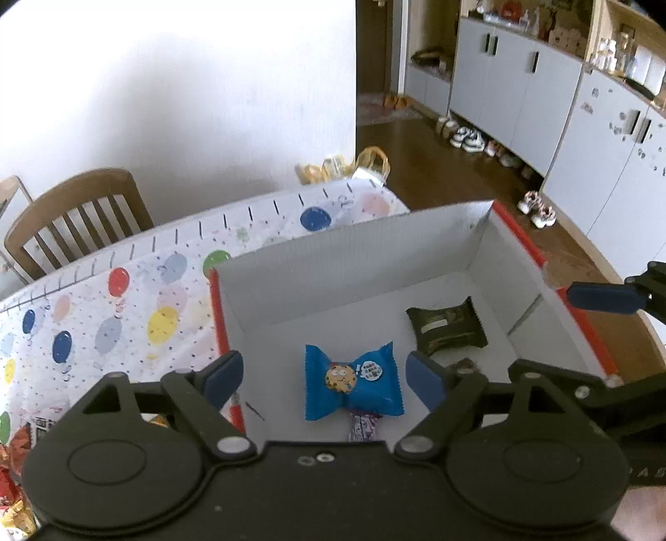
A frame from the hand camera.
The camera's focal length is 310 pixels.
Is the point at x=423, y=297 further back in the scene than the point at x=545, y=339?
Yes.
How far is the point at x=320, y=290 from where the picture was taken? Roughly is fine.
Approx. 30 centimeters.
Which is further off, the point at x=568, y=193 or the point at x=430, y=145?
The point at x=430, y=145.
